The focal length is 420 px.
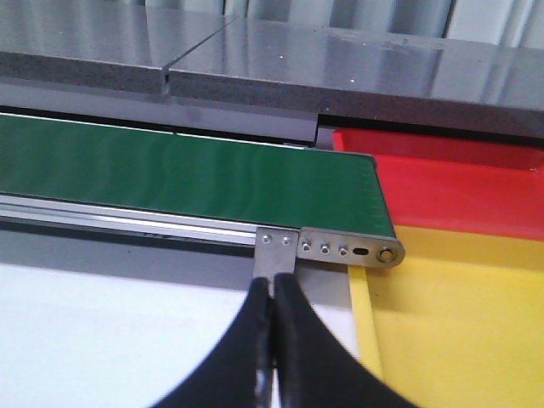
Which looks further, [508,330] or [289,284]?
[508,330]

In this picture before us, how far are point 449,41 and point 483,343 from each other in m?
0.903

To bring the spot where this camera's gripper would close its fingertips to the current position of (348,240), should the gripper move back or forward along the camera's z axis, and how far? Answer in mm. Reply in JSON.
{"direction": "forward", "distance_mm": 202}

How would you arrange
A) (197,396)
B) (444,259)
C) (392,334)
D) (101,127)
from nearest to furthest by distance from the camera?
1. (197,396)
2. (392,334)
3. (444,259)
4. (101,127)

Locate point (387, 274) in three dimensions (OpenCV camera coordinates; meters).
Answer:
(0.108, 0.073, 0.385)

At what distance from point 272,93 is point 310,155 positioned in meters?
0.185

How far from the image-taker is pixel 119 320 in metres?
0.320

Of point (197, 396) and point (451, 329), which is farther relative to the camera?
point (451, 329)

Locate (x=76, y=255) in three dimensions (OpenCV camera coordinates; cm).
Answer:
(-17.4, 5.5, 38.0)

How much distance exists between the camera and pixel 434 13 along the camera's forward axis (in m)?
1.110

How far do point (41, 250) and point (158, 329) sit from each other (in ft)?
0.490

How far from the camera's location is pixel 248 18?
3.488 ft

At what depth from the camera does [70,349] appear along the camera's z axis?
294 mm

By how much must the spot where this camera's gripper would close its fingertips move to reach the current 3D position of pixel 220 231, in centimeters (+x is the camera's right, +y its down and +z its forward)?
(-4.1, -0.3, 21.0)

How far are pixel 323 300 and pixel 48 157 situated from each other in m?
0.280

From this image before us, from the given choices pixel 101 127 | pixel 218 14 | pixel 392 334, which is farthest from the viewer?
pixel 218 14

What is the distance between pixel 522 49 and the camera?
3.308ft

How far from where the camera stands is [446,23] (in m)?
1.114

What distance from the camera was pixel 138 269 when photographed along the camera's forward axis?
14.55 inches

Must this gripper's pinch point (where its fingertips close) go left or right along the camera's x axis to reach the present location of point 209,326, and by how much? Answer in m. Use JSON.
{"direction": "left", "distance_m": 0.049}

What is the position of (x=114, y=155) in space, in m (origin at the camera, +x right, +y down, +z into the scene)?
(-0.148, -0.037, 0.402)

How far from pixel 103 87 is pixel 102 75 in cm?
1.9

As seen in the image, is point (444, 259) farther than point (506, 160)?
No

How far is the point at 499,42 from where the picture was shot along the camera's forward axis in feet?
3.537

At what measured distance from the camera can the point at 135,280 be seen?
358mm

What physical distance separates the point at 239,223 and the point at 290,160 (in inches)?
4.93

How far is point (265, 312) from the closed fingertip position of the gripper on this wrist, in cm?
2.6
